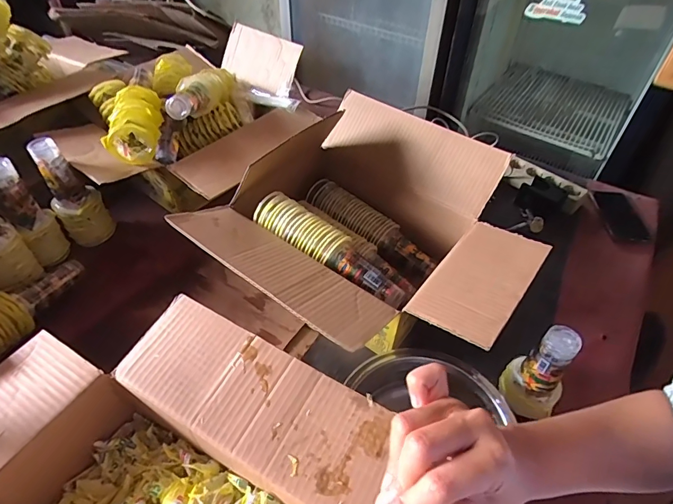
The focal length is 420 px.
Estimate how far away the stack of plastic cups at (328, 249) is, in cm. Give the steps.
Edges: (259, 202), (405, 294)
Actual size ≈ 25.8 cm
Size in pixels = sqrt((405 - 259)^2 + (294 - 202)^2) = 173 px
Depth = focal length * actual size / size in pixels = 420 * 25.8 / 173 = 62.6 cm
